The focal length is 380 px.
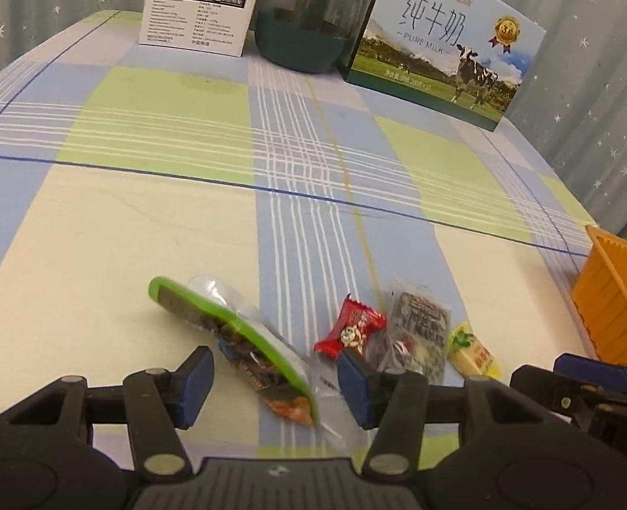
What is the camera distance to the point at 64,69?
0.988ft

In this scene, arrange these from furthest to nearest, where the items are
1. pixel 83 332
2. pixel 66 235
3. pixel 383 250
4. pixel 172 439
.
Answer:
pixel 383 250
pixel 66 235
pixel 83 332
pixel 172 439

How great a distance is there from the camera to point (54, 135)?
233 mm

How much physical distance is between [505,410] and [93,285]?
0.186 meters

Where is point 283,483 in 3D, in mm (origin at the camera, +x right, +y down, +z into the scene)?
(-4, 37, 55)

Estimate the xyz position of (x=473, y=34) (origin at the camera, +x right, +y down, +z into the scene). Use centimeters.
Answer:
(23.0, -30.5, 44.0)

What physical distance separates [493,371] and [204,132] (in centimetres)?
27.7

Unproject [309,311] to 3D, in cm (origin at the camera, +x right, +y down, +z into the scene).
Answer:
(-0.2, 3.1, 21.0)

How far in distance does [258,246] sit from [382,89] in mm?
366

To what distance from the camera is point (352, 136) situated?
1.203 ft

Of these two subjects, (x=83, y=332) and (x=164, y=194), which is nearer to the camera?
(x=83, y=332)

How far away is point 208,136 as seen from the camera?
290mm

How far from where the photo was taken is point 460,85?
49.9 centimetres

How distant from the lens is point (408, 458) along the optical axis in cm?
6.2

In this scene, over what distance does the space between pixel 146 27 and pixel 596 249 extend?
53.8 centimetres

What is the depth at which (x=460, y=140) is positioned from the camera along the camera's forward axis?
1.544 feet

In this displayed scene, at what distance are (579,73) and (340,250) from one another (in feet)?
2.817

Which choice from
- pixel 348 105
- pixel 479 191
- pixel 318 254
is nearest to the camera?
pixel 318 254

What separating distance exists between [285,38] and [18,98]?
0.312 m

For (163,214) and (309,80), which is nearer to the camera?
(163,214)

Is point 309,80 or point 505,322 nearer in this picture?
point 505,322

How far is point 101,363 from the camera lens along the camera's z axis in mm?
149

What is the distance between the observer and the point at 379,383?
105 mm
